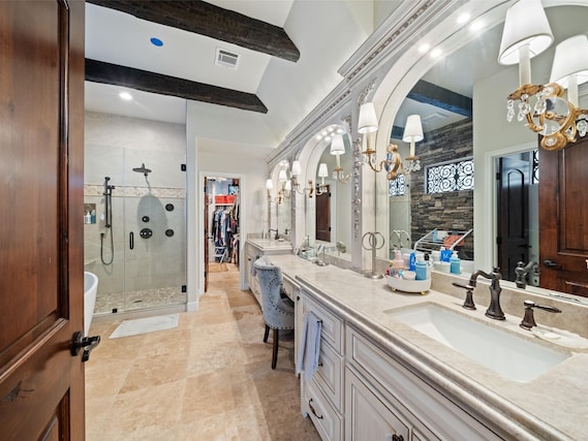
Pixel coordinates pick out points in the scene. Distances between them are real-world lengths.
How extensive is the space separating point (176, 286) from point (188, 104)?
9.29 ft

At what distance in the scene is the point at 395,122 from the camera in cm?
213

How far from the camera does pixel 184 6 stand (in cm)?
209

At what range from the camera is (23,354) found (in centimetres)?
53

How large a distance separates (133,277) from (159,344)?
1680 millimetres

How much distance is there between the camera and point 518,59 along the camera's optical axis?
1.00 metres

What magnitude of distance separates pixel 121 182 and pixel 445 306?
4418 mm

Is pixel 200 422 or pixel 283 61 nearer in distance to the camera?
pixel 200 422

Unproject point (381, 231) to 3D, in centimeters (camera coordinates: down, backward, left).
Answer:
(9, -196, -73)

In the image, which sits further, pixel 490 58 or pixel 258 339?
pixel 258 339

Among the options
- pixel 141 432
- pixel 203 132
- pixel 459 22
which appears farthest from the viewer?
pixel 203 132

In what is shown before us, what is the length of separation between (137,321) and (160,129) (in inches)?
117

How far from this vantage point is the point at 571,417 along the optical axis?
51 cm

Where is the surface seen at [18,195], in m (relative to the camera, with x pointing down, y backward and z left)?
(-0.05, -0.53, 0.58)

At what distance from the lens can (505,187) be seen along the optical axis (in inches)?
58.5

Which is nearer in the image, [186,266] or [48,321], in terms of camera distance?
[48,321]

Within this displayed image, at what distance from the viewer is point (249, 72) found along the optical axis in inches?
126

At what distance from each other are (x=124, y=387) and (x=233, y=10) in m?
3.44

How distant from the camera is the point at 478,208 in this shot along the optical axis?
161cm

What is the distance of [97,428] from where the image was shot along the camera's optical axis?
1.64 m

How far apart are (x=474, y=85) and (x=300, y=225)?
7.90 ft

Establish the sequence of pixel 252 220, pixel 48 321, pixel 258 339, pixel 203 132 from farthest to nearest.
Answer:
1. pixel 252 220
2. pixel 203 132
3. pixel 258 339
4. pixel 48 321

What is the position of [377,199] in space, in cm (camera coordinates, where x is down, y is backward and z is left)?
(-17, -195, -70)
